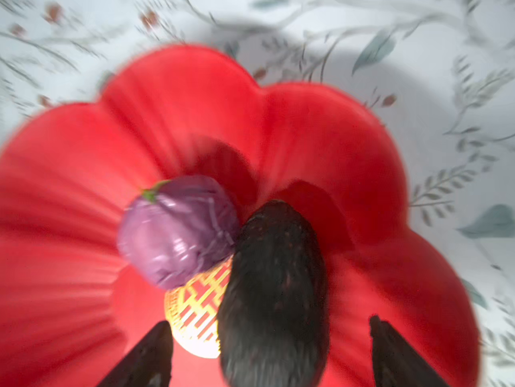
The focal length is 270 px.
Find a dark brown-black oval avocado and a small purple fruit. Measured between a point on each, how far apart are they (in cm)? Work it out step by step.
Dark brown-black oval avocado: pixel (273, 310), depth ≈ 11.3 cm
Small purple fruit: pixel (179, 227), depth ≈ 12.3 cm
Difference in the image plane ≈ 5.2 cm
Depth difference = 12.3 − 11.3 = 1.0 cm
Straight-line distance = √(difference in the image plane² + depth difference²) = √(5.2² + 1.0²) = 5.3 cm
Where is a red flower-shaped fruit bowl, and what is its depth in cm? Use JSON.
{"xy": [48, 308], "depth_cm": 16.4}
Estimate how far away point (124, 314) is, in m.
0.18
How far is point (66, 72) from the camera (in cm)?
20.1
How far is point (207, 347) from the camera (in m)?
0.17
